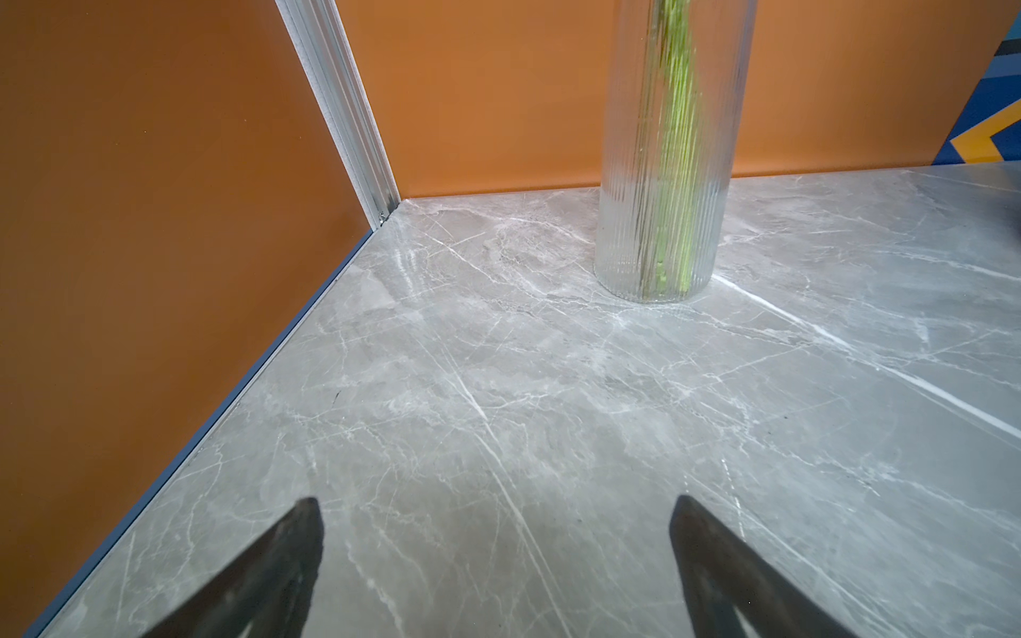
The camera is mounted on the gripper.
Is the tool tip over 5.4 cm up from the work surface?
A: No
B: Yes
B: Yes
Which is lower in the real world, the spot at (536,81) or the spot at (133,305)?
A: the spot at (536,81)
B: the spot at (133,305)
B: the spot at (133,305)
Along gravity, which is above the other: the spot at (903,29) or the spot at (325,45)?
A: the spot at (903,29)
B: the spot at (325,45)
B: the spot at (325,45)
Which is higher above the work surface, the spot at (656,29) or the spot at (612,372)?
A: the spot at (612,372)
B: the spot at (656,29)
B: the spot at (656,29)
